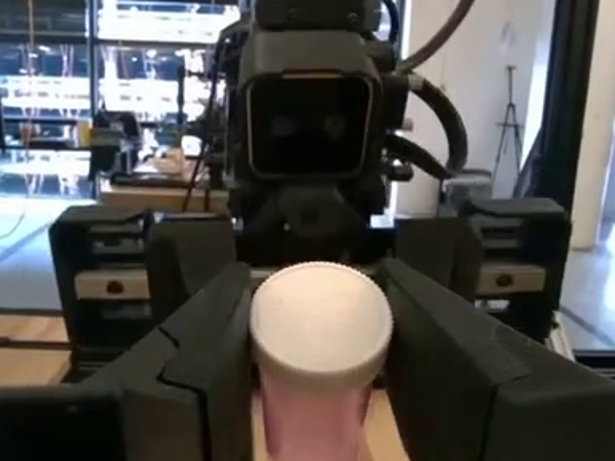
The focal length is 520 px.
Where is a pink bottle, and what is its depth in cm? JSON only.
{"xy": [319, 305], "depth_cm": 9.3}
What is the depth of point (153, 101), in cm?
425.1
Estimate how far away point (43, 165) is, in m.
4.31
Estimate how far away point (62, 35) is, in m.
4.18
